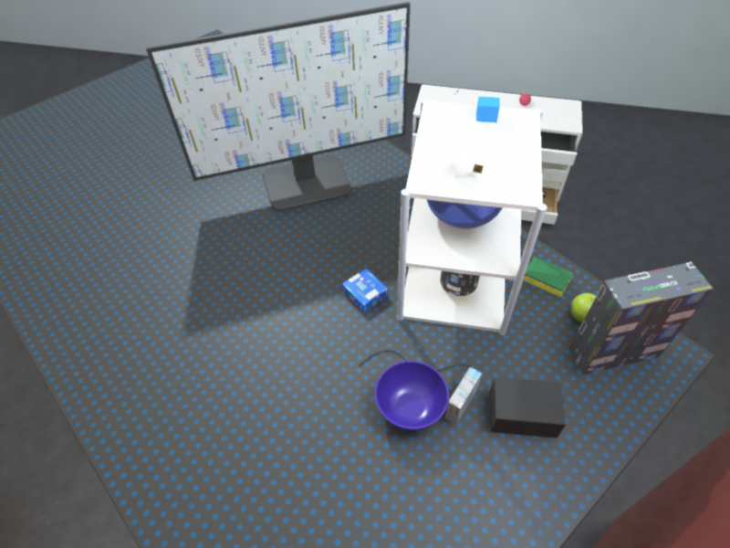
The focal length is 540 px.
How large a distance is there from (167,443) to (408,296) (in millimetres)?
580

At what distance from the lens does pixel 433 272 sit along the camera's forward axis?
1253 mm

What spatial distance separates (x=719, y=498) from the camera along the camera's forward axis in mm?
828

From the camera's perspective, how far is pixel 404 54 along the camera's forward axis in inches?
49.73

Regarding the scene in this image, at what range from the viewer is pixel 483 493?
3.121 feet

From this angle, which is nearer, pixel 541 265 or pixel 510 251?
pixel 510 251

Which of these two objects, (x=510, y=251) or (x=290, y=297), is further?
(x=290, y=297)

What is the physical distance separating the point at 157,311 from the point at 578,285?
964 millimetres

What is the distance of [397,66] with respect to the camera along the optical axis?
1281 millimetres

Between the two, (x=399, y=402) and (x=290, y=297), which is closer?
(x=399, y=402)

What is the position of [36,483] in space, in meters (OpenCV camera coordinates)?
(-1.180, 0.751, 1.923)

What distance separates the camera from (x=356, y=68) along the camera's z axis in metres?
1.254

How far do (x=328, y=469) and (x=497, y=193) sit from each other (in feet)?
1.901

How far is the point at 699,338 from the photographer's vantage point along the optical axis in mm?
2222

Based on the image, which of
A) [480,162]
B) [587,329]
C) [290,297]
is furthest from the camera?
[290,297]

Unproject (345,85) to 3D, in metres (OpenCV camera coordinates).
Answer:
(-0.047, -0.449, 1.278)

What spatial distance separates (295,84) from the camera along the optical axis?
1.237m

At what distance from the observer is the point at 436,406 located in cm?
103.7

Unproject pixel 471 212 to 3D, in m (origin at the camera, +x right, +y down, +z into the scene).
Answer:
(0.221, -0.128, 1.113)

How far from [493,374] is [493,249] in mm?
256

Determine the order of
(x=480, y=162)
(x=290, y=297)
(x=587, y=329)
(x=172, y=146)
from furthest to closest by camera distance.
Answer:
(x=172, y=146) → (x=290, y=297) → (x=587, y=329) → (x=480, y=162)

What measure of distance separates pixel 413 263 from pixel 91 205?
0.939 meters

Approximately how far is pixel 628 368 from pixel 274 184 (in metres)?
0.970
